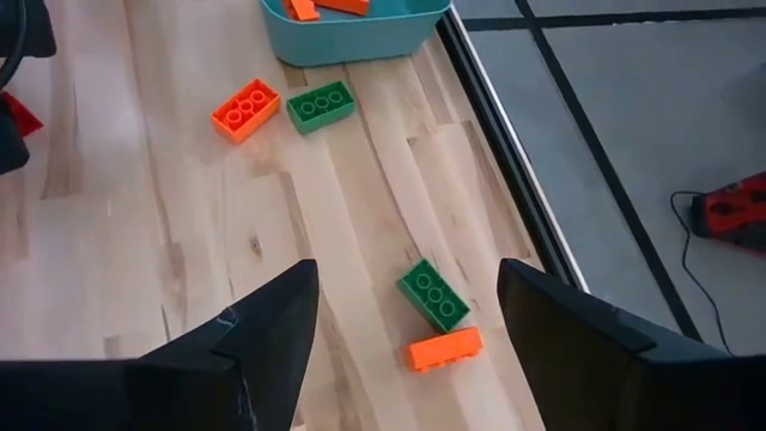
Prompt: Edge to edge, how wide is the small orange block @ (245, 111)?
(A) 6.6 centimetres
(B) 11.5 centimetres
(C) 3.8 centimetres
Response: (C) 3.8 centimetres

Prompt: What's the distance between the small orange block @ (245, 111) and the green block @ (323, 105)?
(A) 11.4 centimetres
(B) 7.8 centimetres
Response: (B) 7.8 centimetres

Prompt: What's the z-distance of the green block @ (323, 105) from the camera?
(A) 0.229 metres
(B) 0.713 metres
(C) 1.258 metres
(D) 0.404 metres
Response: (D) 0.404 metres

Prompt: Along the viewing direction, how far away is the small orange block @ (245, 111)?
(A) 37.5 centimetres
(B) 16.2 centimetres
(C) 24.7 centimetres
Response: (A) 37.5 centimetres

